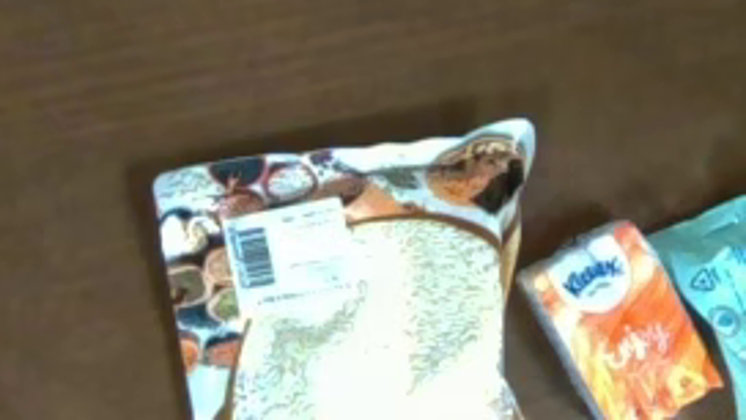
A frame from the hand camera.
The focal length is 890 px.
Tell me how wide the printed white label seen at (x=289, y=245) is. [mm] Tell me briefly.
49 mm, roughly.
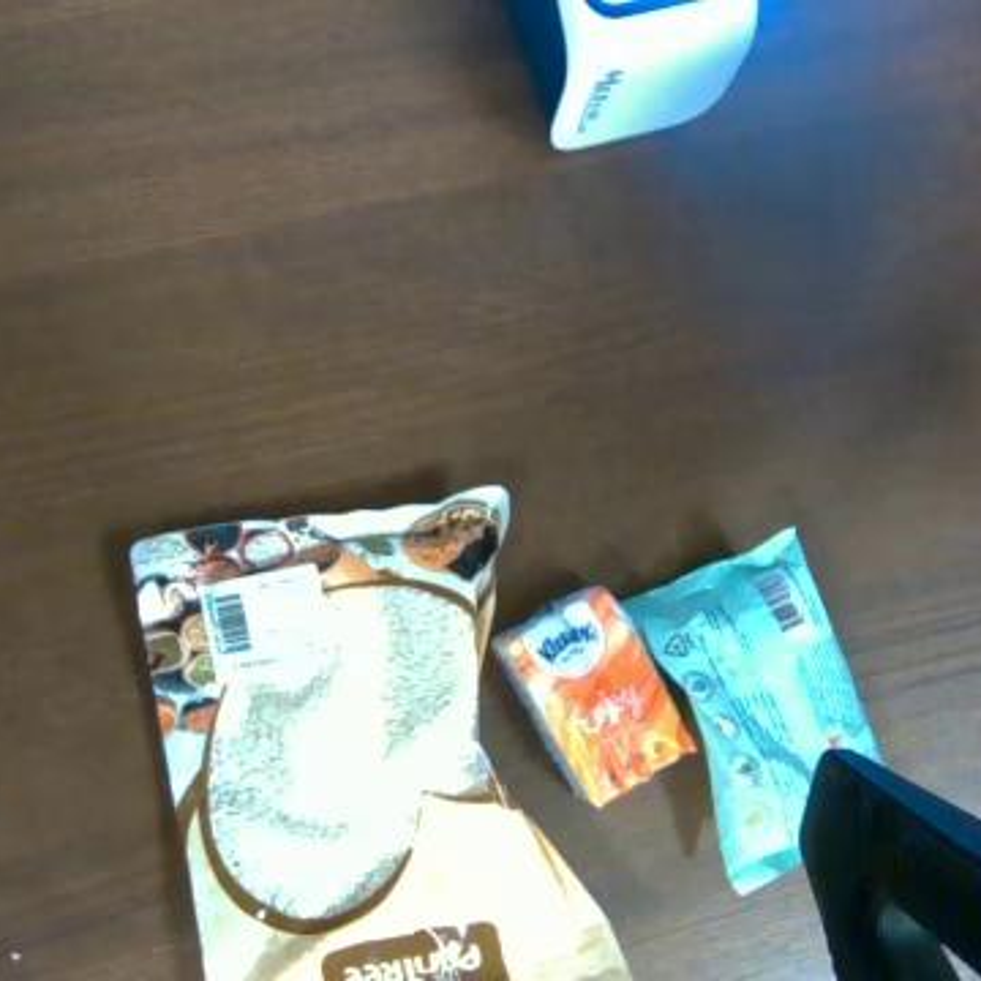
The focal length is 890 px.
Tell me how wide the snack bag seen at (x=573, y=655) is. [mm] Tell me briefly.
52 mm, roughly.
